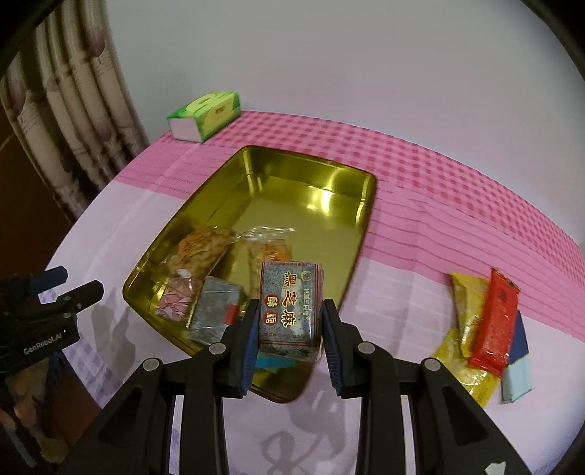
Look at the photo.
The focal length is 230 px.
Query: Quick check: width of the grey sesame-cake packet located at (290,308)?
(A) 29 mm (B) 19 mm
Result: A
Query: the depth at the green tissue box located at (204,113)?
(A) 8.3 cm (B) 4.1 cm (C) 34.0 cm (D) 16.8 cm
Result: C
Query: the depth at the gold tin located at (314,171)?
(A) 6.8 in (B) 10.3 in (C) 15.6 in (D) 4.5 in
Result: B
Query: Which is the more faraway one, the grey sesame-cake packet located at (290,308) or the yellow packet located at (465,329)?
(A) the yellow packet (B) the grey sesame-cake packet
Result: A
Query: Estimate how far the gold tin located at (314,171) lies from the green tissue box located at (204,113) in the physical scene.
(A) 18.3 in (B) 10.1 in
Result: B
